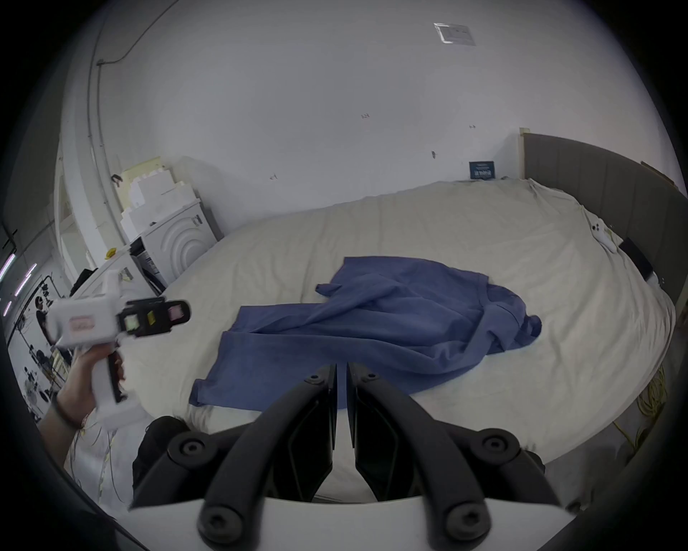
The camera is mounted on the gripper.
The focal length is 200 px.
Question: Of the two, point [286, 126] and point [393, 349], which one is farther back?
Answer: As for point [286, 126] and point [393, 349], the farther away is point [286, 126].

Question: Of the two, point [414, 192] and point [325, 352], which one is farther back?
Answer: As for point [414, 192] and point [325, 352], the farther away is point [414, 192].

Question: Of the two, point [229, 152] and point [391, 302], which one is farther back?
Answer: As for point [229, 152] and point [391, 302], the farther away is point [229, 152].

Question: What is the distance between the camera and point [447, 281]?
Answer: The scene depth at point [447, 281] is 384 millimetres.

